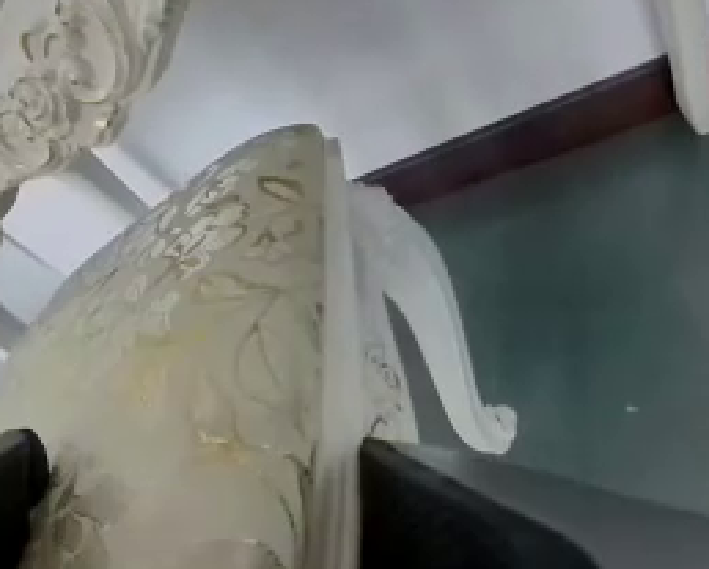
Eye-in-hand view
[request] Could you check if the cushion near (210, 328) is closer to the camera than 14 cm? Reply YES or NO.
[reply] YES
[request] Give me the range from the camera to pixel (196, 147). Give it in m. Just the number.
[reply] 0.71
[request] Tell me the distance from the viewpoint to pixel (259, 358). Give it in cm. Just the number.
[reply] 8
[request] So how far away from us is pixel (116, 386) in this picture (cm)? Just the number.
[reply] 8
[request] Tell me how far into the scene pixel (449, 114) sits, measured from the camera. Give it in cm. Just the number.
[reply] 64
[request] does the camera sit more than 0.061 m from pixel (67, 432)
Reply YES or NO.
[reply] YES
